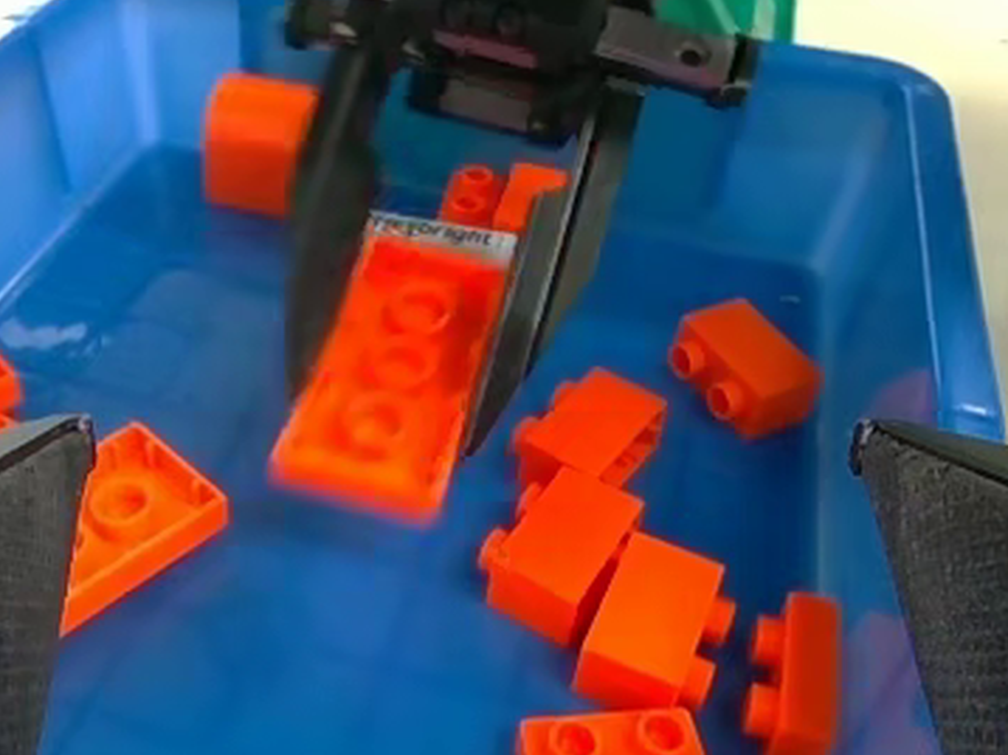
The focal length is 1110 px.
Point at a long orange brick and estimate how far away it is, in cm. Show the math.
Position in the image: (389, 370)
Endpoints: (331, 339), (474, 382)
Apparent size = √((474 - 331)² + (382 - 339)²) = 149 px
Real size ≈ 2.9 cm
Depth = focal length × real size / apparent size = 1110 × 2.9 / 149 = 21.6 cm
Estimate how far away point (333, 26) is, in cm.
20.0
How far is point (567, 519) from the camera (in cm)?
21.7
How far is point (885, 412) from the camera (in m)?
0.214
